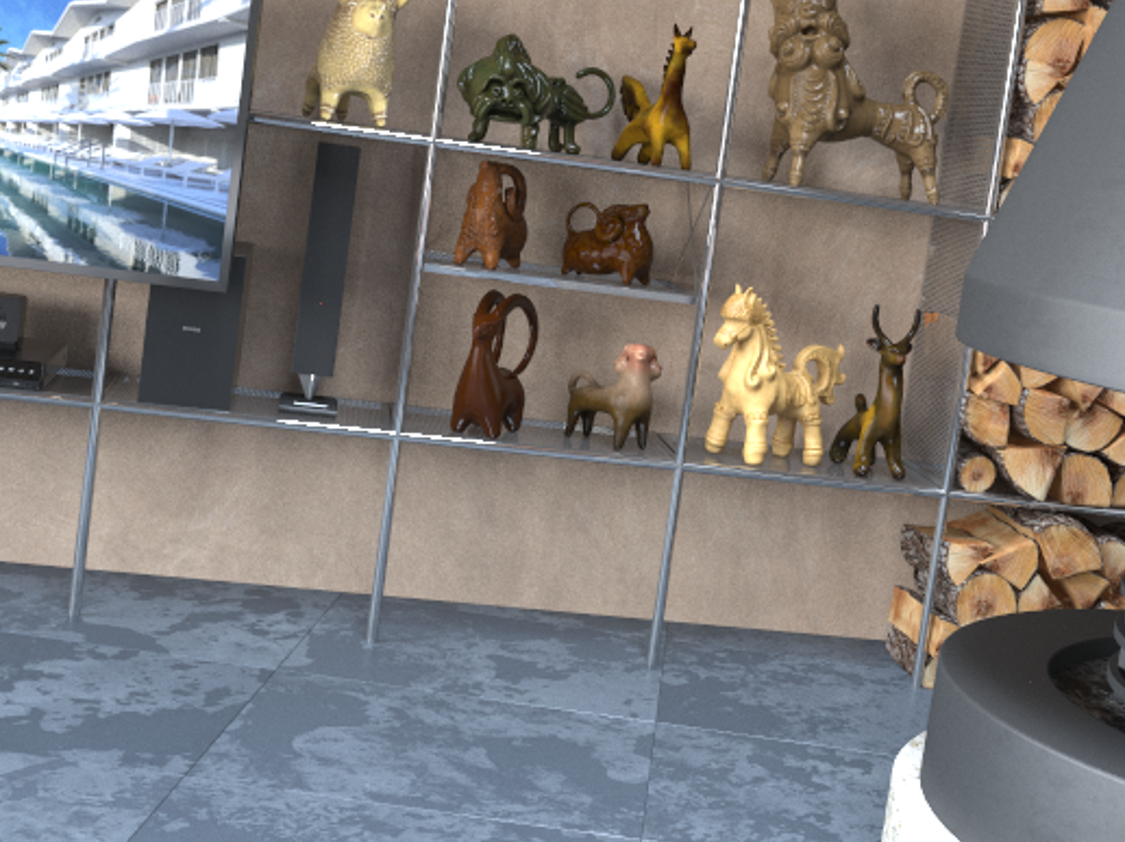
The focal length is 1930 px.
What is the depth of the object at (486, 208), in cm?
387.7
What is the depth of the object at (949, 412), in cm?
410.2
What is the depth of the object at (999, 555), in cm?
414.0
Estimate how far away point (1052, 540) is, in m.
4.079
